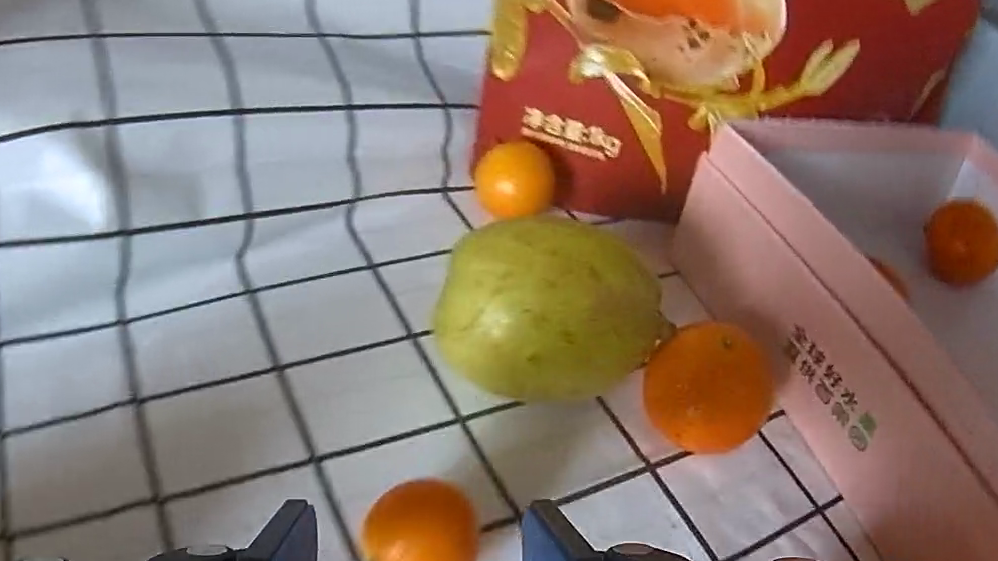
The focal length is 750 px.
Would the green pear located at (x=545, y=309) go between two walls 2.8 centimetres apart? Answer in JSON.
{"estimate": false}
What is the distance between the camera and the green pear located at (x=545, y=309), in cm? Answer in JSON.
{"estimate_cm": 20.2}
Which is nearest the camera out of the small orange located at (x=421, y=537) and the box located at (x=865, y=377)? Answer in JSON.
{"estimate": "small orange"}
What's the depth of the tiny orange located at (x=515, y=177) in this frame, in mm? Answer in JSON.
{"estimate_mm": 294}
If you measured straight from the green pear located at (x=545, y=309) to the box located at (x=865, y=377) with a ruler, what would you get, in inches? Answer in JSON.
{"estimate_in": 4.2}
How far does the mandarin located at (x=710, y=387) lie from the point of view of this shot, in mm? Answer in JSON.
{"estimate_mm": 211}
